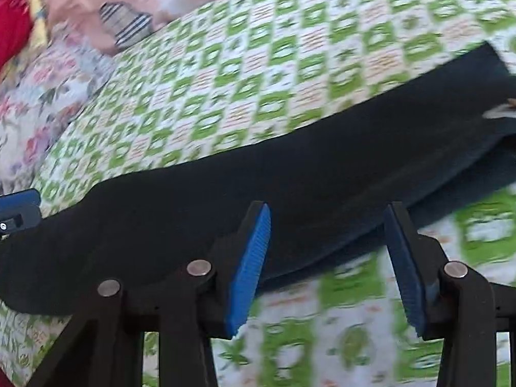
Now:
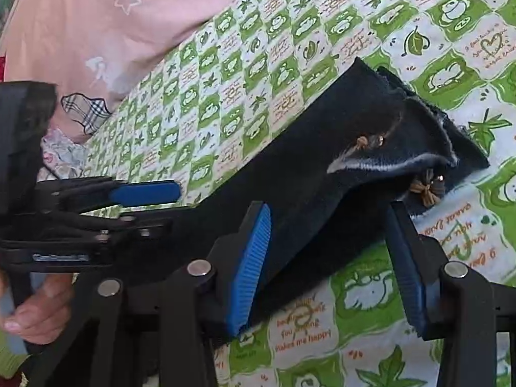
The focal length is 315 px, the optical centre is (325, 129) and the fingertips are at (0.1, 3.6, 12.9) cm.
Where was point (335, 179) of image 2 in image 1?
[490, 125]
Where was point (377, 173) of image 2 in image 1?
out of view
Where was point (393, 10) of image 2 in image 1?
[496, 13]
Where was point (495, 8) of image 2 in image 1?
out of view
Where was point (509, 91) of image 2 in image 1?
out of view
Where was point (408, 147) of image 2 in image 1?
out of view
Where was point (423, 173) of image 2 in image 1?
out of view
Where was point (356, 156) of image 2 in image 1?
[514, 110]
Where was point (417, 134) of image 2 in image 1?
out of view
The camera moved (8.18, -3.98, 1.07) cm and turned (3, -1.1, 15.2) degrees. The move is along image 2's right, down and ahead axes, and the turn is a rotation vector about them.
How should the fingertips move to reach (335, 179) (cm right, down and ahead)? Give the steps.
Match in image 1: (490, 125)
Lens distortion: too large to triangulate
Estimated depth ≈ 13.2 cm
Right of the camera = (x - centre x) × depth / focal length = (335 - 325) × 13.2 / 315 = 0.4 cm
Down from the camera = (y - centre y) × depth / focal length = (179 - 129) × 13.2 / 315 = 2.1 cm
From the fingertips = (right, down, depth) - fingertips = (0.4, 2.1, 13.2) - (0.1, 3.6, 12.9) = (0.3, -1.5, 0.3) cm
If I closed now, would that point be between the fingertips? maybe
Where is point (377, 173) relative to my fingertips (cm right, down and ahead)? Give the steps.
Match in image 1: out of view, so can't triangulate
Estimated depth ≈ 12.8 cm
Right of the camera = (x - centre x) × depth / focal length = (377 - 325) × 12.8 / 315 = 2.1 cm
Down from the camera = (y - centre y) × depth / focal length = (173 - 129) × 12.8 / 315 = 1.8 cm
From the fingertips = (right, down, depth) - fingertips = (2.1, 1.8, 12.8) - (0.1, 3.6, 12.9) = (2.0, -1.8, -0.1) cm
If I closed now, would that point be between the fingertips? no
